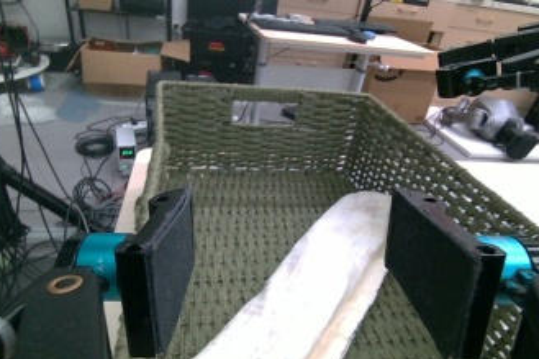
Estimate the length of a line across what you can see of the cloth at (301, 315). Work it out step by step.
True size ~ 7.9 cm
Endpoints: (267, 283), (343, 354)
Size in pixels = sqrt((343 - 267)**2 + (354 - 283)**2) = 104 px
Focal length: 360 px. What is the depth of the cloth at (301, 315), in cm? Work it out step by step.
Depth = focal length * true size / size in pixels = 360 * 7.9 / 104 = 27.3 cm
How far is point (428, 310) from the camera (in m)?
0.085
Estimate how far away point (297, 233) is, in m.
0.382
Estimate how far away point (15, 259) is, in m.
1.017
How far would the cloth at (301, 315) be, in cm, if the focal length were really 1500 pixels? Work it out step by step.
Depth = focal length * true size / size in pixels = 1500 * 7.9 / 104 = 113.9 cm
